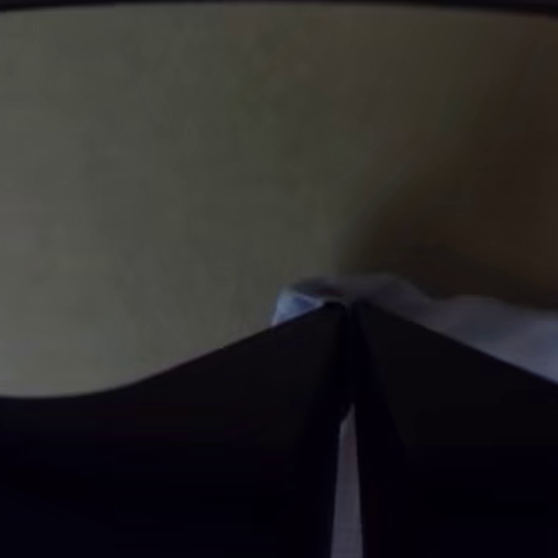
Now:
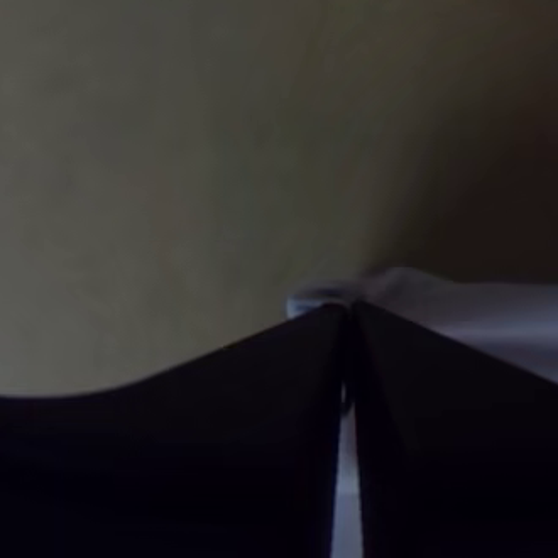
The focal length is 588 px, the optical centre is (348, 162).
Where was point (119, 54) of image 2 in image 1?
[28, 191]
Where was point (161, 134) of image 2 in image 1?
[75, 289]
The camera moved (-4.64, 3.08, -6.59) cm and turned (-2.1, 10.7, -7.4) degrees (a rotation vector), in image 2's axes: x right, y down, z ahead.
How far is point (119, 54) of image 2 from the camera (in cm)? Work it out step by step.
Match in image 1: (28, 191)
Lens distortion: too large to triangulate
Depth by eye ~ 21.8 cm
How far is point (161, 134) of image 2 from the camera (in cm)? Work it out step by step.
Match in image 1: (75, 289)
Lens distortion: too large to triangulate
Depth by eye ~ 21.1 cm
